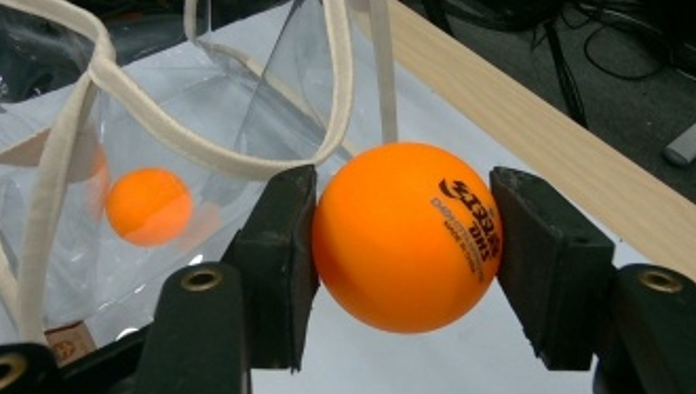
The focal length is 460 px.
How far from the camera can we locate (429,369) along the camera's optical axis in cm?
27.6

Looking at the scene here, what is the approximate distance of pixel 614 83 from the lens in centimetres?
137.9

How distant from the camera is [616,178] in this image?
0.385 m

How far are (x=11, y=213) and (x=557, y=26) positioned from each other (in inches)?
66.01

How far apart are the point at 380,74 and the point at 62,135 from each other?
0.166 metres

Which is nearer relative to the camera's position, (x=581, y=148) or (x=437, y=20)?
(x=581, y=148)

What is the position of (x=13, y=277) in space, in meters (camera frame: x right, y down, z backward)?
(-0.213, 0.051, -0.302)

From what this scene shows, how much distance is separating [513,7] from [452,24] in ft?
0.695

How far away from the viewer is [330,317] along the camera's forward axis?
0.296 meters

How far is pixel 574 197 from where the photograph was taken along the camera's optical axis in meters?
0.374

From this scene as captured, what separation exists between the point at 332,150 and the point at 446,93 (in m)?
0.312

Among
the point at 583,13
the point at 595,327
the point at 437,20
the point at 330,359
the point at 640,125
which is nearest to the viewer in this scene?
the point at 595,327

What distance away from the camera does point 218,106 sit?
0.406m

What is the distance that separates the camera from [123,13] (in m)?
0.336

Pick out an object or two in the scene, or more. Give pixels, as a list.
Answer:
- orange ball (406, 237)

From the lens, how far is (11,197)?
34.5 centimetres

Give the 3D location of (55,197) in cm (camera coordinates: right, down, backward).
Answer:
(-11.4, 0.0, -18.4)
